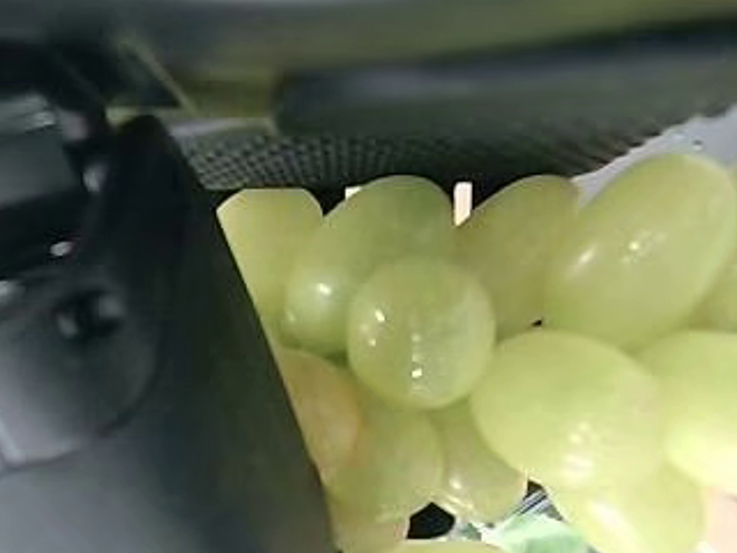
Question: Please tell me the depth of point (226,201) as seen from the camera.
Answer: 11.0 centimetres.

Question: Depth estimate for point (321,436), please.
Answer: 9.0 centimetres.

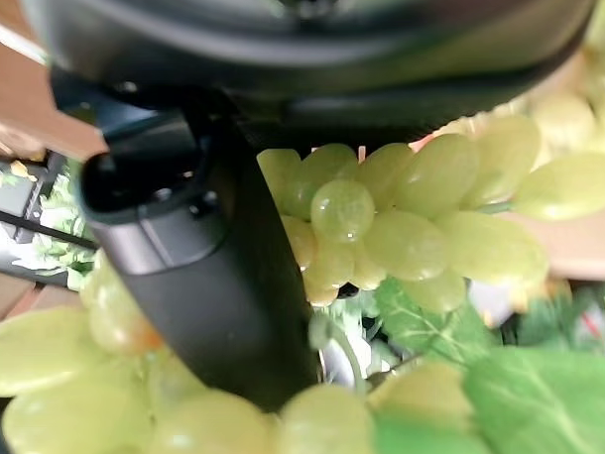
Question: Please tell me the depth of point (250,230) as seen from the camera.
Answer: 6.2 centimetres.

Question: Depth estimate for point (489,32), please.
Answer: 4.3 centimetres.

